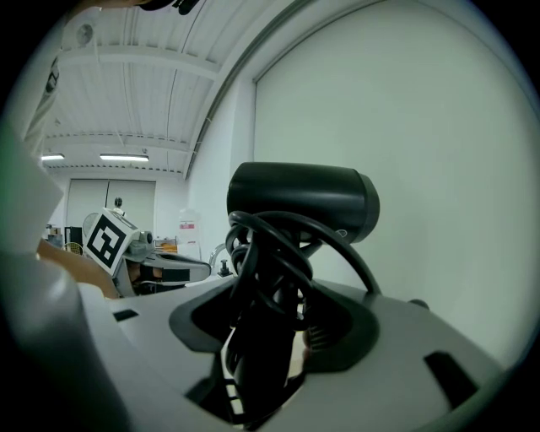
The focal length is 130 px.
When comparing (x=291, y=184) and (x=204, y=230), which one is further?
(x=204, y=230)

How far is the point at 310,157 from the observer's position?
535 mm

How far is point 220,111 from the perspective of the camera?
1231mm

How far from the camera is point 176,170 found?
3.789 metres

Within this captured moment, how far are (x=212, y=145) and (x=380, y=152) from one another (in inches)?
62.55

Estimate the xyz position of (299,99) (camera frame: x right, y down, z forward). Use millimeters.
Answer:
(151, -664, 572)

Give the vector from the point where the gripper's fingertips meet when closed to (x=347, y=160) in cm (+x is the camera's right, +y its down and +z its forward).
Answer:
(28.2, -25.8, 30.4)

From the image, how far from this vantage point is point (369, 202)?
9.7 cm

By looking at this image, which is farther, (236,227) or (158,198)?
(158,198)

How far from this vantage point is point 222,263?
0.636 metres

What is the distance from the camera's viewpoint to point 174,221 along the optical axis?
3.728m

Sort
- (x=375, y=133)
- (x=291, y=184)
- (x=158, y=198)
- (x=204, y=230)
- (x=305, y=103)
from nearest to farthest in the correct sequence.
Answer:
(x=291, y=184) → (x=375, y=133) → (x=305, y=103) → (x=204, y=230) → (x=158, y=198)

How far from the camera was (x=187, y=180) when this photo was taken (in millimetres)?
4040

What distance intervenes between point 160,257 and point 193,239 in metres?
1.714

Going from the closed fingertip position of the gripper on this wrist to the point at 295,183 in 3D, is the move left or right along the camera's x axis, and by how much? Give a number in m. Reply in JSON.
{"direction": "right", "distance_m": 0.026}

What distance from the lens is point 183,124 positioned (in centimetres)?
180.0

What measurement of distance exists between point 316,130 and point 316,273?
0.632m

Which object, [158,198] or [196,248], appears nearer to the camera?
[196,248]

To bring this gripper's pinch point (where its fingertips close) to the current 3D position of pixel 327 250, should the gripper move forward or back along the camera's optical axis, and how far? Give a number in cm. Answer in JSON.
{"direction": "forward", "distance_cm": 35.4}

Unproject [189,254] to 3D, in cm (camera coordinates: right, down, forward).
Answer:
(-111.0, 51.1, 149.1)

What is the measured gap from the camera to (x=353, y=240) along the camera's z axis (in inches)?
4.26

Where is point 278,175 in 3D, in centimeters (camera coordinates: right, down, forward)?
(0.5, -3.3, 10.3)

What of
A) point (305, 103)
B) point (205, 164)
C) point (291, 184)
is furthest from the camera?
point (205, 164)

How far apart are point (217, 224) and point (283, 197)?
980 mm

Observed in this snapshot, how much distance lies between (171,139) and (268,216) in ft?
11.458

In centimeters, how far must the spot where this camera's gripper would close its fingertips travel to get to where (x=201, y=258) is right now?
184.3

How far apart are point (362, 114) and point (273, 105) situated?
2.145 feet
